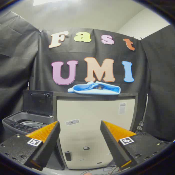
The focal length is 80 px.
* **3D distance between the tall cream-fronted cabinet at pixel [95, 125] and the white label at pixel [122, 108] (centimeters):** 15.2
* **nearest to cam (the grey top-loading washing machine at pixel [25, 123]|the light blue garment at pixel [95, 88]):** light blue garment
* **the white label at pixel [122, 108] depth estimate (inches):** 13.1
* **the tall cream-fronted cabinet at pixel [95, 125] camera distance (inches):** 12.6
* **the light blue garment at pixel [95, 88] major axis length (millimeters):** 190
